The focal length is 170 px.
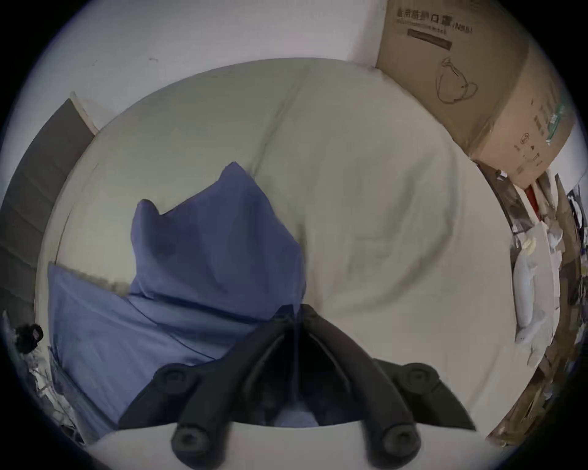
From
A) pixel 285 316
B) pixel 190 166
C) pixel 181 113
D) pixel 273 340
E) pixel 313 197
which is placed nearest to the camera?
pixel 273 340

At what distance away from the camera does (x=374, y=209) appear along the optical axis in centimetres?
15.0

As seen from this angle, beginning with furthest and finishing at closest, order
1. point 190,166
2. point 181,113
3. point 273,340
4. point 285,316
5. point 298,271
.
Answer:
point 181,113, point 190,166, point 298,271, point 285,316, point 273,340

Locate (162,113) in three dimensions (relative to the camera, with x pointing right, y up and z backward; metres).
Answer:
(-0.315, 0.291, -0.270)

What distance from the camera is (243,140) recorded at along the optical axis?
0.192 metres

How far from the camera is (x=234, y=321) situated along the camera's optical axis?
0.116 meters

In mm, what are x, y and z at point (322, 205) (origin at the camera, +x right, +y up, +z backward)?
(25, 26, -151)

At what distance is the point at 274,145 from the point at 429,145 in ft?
0.813

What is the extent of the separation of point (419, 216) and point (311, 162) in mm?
126

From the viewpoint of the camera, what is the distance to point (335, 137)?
0.192 m

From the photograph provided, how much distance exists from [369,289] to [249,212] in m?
0.120

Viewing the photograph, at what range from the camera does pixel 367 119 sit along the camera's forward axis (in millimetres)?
216

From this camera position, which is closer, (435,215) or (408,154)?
(435,215)

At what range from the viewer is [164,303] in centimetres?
11.8

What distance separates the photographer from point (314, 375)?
0.231ft

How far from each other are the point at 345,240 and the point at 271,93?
30.7 cm

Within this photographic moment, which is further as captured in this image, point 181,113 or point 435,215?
point 181,113

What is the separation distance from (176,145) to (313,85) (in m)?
0.291

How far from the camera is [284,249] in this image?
138 millimetres

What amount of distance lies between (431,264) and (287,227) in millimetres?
140

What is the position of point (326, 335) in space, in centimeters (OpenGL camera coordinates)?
(1.5, -4.6, -7.2)

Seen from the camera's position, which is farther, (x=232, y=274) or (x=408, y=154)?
(x=408, y=154)

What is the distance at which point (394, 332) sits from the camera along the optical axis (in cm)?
10.8
